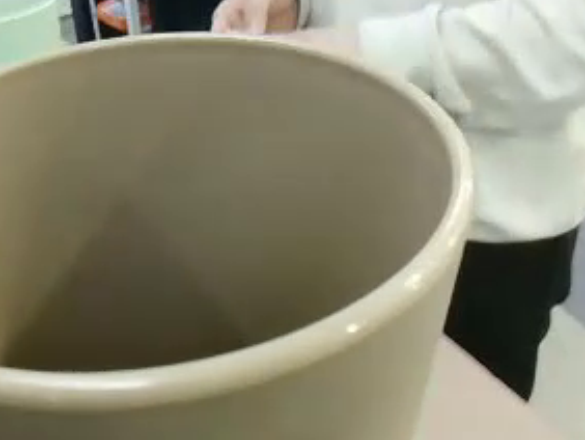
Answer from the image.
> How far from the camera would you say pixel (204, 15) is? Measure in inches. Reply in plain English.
Relative to the camera, pixel (204, 15) sits at a depth of 92.5 inches.
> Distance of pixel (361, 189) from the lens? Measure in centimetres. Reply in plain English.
Pixel (361, 189) sits 11.3 centimetres from the camera.
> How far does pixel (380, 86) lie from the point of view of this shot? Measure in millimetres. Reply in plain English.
The depth of pixel (380, 86) is 105 millimetres.
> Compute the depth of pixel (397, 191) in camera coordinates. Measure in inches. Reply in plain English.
In this image, the depth of pixel (397, 191) is roughly 4.2 inches.
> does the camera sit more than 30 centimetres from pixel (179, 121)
no
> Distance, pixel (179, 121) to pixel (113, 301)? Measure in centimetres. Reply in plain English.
A string stretched from pixel (179, 121) to pixel (113, 301) would measure 3.7 centimetres.
